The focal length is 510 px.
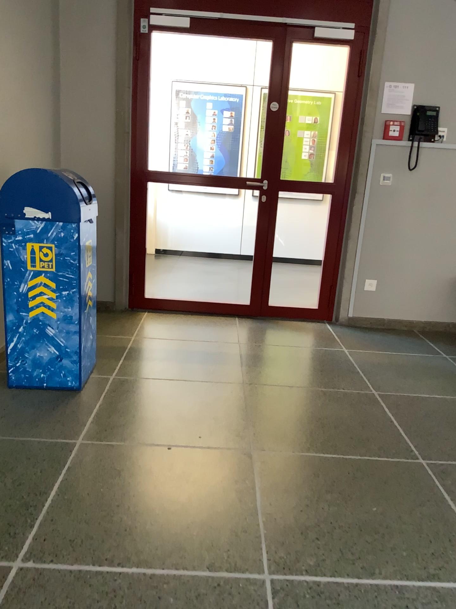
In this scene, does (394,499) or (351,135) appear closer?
(394,499)

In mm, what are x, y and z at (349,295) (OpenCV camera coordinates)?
(970, -22, 4031)

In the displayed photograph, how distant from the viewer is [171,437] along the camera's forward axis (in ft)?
7.18

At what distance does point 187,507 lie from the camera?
5.71ft

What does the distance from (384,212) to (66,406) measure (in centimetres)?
273

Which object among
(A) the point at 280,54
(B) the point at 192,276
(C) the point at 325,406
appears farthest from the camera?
(B) the point at 192,276

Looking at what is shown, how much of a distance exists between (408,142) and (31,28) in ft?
8.68

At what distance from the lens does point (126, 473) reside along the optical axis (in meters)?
1.90

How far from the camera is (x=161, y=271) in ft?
15.8

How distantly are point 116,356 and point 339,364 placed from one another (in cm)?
138

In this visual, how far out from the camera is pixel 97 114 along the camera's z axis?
369cm

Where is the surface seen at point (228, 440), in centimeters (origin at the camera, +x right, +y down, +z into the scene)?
(0, 62, 220)

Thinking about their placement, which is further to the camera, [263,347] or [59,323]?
[263,347]

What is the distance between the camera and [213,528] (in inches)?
64.8

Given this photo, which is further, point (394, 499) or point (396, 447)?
point (396, 447)

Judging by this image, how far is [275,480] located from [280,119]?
2757 mm

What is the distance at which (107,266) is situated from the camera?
13.0 ft

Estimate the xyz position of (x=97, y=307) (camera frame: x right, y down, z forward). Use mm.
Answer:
(-993, 69, 3883)

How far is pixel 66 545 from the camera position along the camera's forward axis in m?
1.54

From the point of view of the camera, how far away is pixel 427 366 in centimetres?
325

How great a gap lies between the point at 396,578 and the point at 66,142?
338cm

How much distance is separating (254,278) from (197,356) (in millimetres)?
1118

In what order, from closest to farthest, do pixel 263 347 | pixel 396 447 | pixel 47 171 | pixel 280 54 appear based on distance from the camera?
pixel 396 447 → pixel 47 171 → pixel 263 347 → pixel 280 54
